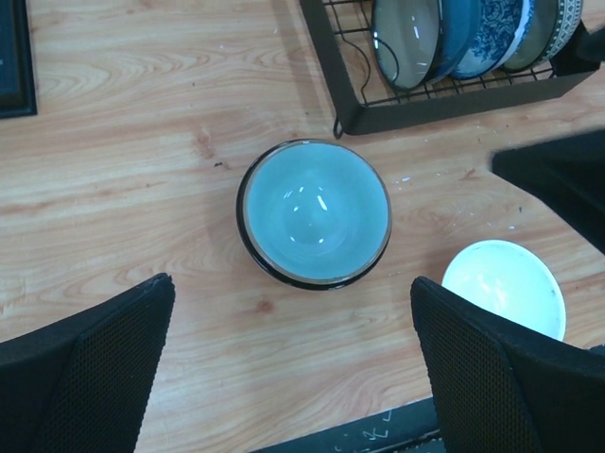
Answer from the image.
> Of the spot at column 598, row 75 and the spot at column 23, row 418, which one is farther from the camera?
spot at column 598, row 75
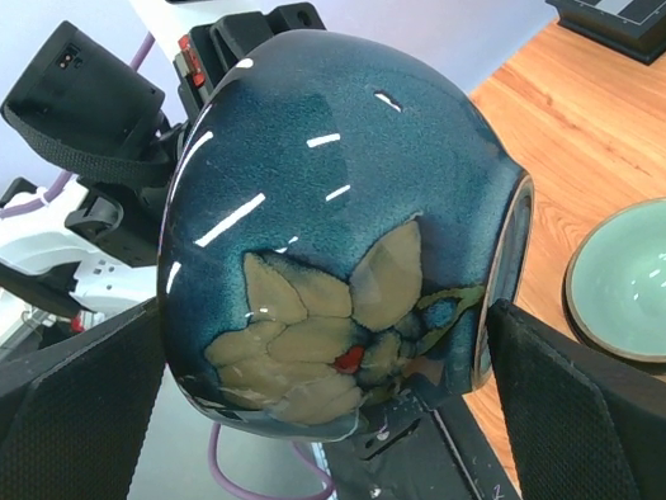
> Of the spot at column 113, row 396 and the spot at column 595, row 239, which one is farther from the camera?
spot at column 595, row 239
